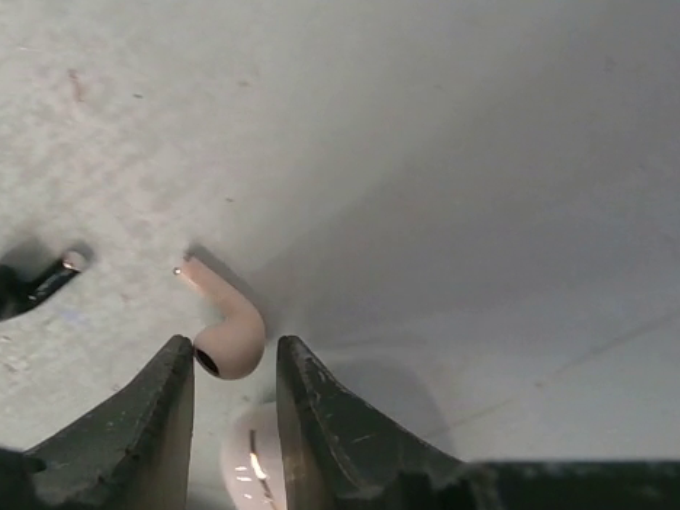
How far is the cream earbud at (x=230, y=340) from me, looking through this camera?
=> approximately 0.145 metres
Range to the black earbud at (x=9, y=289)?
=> approximately 0.142 metres
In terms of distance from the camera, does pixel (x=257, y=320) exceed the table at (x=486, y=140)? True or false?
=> true
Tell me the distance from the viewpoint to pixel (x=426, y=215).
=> approximately 0.135 metres
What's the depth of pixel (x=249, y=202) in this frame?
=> approximately 0.136 metres
